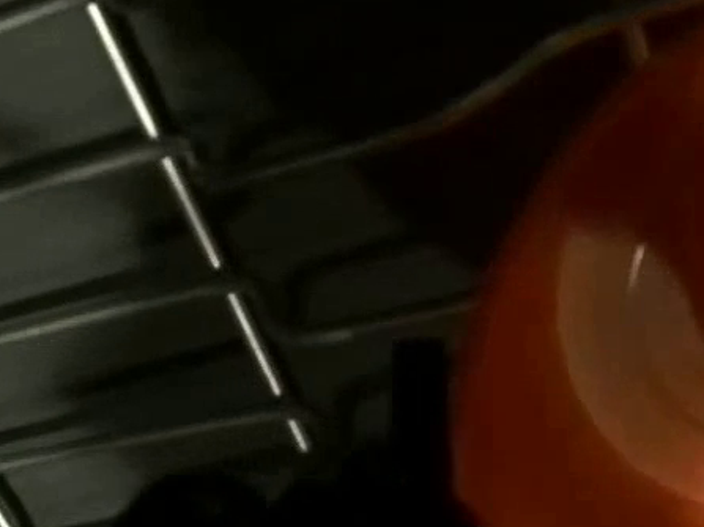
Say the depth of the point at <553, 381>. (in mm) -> 189 millimetres
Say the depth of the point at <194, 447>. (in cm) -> 26.7 centimetres
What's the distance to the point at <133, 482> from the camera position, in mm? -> 277 millimetres
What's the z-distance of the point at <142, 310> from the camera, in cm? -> 25.1 centimetres
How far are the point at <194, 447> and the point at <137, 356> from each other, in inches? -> 1.0 inches
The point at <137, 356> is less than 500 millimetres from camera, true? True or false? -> true
